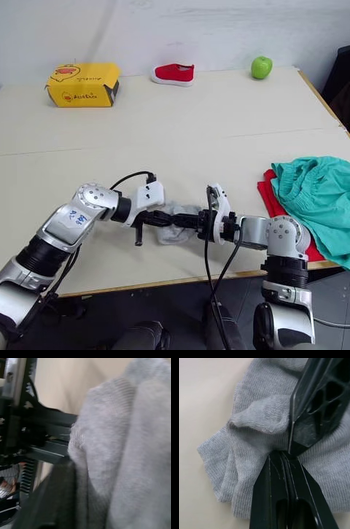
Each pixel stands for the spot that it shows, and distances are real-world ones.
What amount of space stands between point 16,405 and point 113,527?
0.353 ft

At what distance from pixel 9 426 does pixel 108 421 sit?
0.089 meters

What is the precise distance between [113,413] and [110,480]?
26 millimetres

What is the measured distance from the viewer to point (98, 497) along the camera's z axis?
0.074 metres

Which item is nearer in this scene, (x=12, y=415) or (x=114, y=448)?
(x=114, y=448)

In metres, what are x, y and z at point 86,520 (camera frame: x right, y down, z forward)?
(0.001, 0.029, 0.075)

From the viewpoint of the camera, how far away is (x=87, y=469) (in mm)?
79

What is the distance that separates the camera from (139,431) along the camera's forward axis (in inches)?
2.58

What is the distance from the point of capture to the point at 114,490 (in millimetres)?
71

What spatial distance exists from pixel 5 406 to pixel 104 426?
0.085 metres

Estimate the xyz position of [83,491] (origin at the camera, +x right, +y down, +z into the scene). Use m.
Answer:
(-0.001, 0.018, 0.076)

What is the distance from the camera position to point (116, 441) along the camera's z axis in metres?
0.072

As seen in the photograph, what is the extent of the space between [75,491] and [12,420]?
0.284ft

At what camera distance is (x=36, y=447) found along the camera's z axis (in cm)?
15.0

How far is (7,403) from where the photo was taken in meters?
0.135

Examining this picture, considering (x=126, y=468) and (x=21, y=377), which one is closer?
(x=126, y=468)

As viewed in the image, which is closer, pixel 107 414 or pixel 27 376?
pixel 107 414

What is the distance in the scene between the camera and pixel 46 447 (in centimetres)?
14.7

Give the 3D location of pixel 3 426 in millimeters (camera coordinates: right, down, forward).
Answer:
(-55, -12, 138)

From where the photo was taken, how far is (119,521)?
68 millimetres
